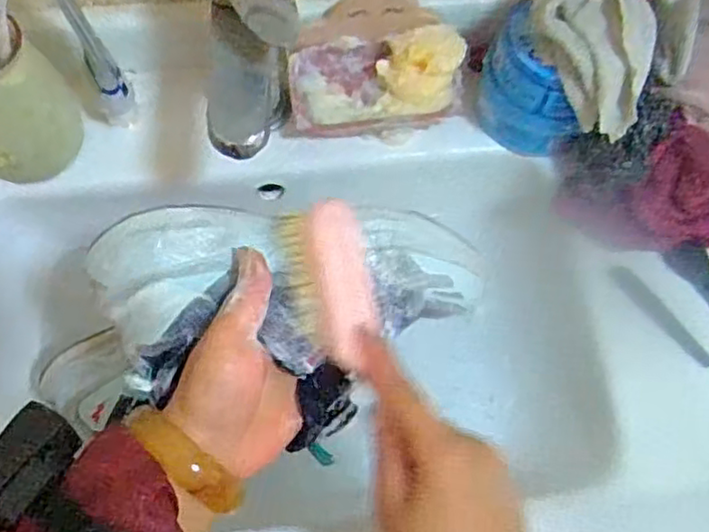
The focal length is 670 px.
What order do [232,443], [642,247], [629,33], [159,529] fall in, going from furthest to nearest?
[642,247] → [629,33] → [232,443] → [159,529]

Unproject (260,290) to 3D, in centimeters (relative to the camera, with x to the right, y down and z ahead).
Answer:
(-4.8, 1.3, 33.9)

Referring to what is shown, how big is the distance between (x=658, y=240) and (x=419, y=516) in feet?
1.035

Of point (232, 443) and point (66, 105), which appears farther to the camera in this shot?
point (66, 105)

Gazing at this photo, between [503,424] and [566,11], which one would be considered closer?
[566,11]

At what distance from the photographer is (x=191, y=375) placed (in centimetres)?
32.8

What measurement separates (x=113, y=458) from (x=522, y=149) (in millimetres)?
400

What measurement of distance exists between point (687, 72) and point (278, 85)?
32.4 cm

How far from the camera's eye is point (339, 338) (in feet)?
1.176

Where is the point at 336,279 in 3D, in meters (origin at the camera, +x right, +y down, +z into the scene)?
(-0.010, 0.008, 0.357)

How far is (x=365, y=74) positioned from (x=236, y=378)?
326mm

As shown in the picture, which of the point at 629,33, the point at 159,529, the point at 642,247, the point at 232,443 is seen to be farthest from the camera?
the point at 642,247

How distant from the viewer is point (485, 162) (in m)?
0.565

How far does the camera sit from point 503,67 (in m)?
0.500

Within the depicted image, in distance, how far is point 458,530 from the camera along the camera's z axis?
1.015 feet

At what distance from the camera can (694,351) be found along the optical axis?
492mm

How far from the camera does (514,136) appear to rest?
550mm

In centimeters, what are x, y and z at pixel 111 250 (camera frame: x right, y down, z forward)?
(-13.0, -0.8, 35.1)

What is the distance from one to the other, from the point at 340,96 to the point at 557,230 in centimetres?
20.8

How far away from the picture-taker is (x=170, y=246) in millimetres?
355

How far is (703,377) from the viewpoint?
486 mm

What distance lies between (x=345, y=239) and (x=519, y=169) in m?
0.249

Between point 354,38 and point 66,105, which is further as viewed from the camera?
point 354,38
